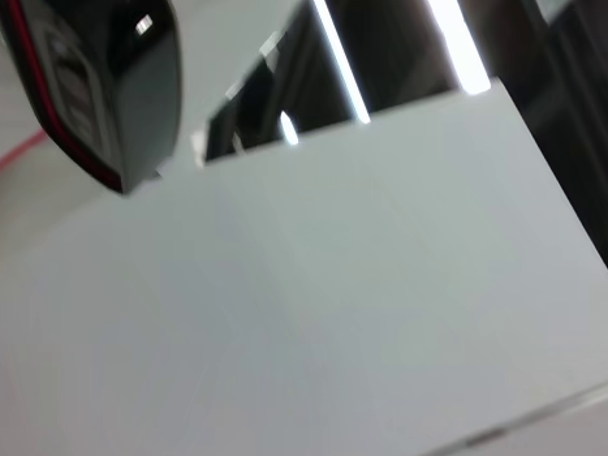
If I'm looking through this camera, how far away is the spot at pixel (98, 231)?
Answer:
84 cm
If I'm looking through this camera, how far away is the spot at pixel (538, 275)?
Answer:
89 cm
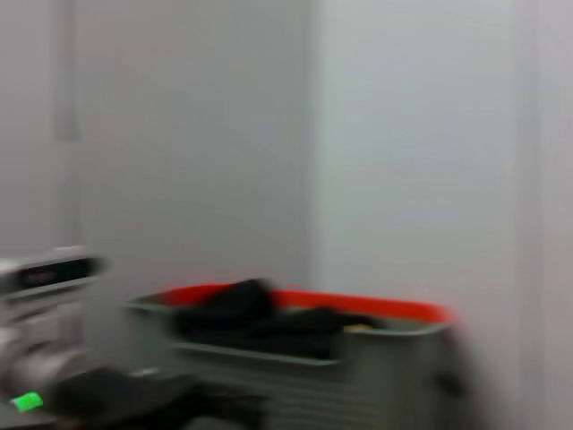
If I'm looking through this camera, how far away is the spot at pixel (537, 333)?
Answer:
62 cm
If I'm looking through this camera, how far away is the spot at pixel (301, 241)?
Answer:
92 cm
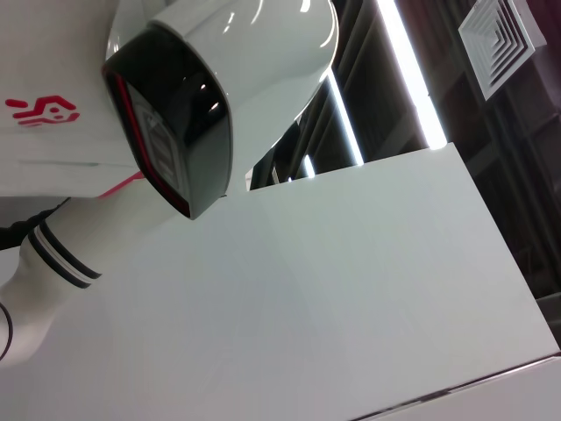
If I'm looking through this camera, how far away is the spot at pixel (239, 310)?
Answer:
80 cm
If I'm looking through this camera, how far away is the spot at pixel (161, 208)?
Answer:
47 cm
